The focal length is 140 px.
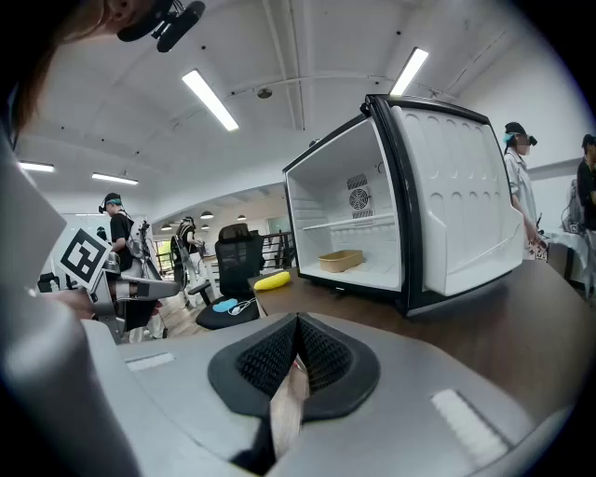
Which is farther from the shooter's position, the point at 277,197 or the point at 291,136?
the point at 277,197

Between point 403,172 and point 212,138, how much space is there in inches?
153.26

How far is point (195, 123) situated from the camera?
7.442 ft

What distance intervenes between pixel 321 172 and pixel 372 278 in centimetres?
44.4

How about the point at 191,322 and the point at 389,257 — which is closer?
the point at 389,257

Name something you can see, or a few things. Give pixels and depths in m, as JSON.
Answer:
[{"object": "corn", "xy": [271, 281], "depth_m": 0.568}]

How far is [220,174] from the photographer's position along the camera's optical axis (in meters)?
2.817

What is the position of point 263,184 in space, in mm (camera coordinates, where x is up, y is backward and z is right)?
(1188, -2910, -778)

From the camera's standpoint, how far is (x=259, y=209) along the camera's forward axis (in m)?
4.715

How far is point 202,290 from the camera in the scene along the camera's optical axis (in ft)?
3.468

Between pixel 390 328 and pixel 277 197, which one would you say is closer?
pixel 390 328

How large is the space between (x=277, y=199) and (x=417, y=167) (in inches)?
189.56

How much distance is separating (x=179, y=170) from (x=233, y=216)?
2278 mm

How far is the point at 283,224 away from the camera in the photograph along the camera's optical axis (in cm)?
481.3

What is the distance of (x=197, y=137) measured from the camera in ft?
8.100

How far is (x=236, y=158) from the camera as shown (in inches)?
108.68

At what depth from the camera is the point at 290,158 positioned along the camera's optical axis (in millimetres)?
2884

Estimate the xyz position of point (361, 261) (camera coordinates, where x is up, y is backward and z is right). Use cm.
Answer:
(-8.5, -51.3, 24.2)
